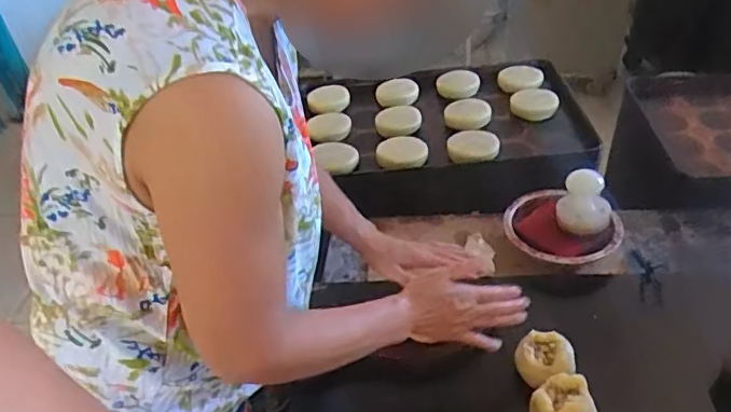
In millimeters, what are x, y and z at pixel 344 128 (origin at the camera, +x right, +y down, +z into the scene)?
(-45, -164, 1277)

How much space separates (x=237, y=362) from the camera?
0.614m

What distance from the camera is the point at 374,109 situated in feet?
4.546

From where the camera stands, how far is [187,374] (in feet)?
2.310

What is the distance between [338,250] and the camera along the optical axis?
1.101 metres

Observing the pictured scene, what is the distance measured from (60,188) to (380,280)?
58.2cm

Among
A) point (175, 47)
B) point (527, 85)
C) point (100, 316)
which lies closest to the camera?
point (175, 47)

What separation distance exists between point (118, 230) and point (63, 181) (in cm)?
6.6

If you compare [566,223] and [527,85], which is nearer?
[566,223]

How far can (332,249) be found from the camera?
1098 millimetres

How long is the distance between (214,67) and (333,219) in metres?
0.474

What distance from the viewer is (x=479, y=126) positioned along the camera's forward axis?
124.0cm

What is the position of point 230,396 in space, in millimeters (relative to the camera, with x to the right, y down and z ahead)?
(-175, 247, 777)

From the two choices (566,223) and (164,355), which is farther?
(566,223)

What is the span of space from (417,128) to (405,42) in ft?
1.555

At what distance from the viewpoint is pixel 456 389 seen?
0.871 metres

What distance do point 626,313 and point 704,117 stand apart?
1.844 feet

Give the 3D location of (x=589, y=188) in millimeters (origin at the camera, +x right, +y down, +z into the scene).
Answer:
(370, -29, 991)

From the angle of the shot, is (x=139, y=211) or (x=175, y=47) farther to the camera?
(x=139, y=211)

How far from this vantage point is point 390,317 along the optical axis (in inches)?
27.92

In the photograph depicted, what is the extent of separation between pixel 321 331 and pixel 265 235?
5.90 inches

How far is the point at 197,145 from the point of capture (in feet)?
1.632

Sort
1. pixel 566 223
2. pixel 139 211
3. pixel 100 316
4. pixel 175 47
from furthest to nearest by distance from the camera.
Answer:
pixel 566 223, pixel 100 316, pixel 139 211, pixel 175 47
